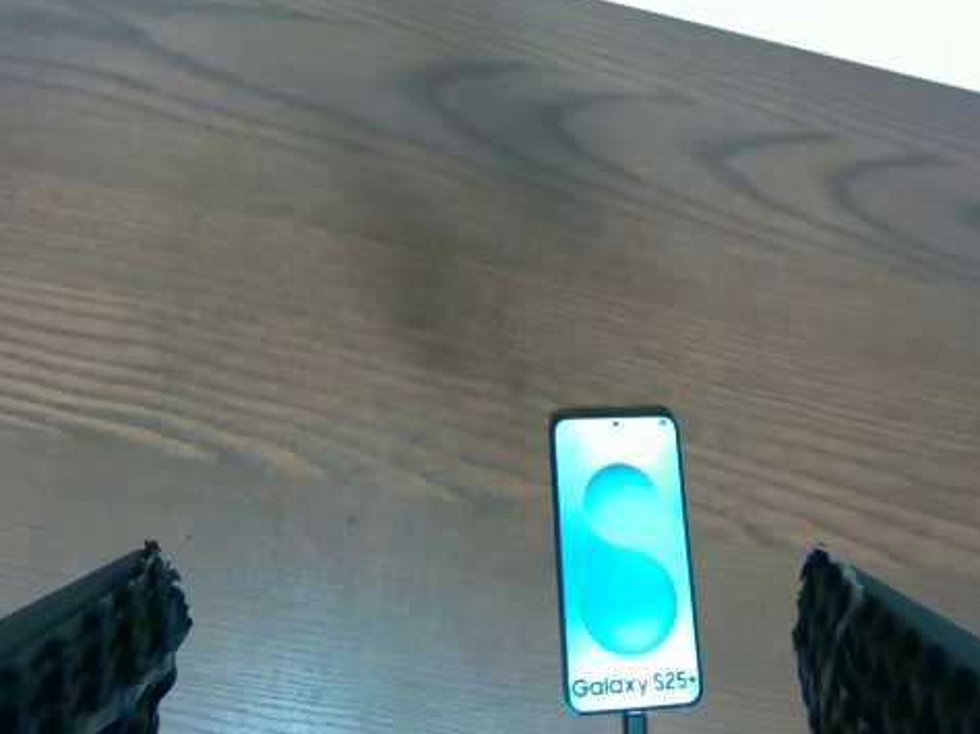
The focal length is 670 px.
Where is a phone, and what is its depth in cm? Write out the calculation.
Location: (631, 668)
Endpoints: (559, 563), (689, 553)
Size in pixels = √((689 − 559)² + (563 − 553)²) = 130 px
Physical size ≈ 7.3 cm
Distance = focal length × physical size / size in pixels = 670 × 7.3 / 130 = 37.6 cm
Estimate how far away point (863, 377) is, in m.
0.424
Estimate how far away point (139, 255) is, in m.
0.377
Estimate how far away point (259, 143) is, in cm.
40.2
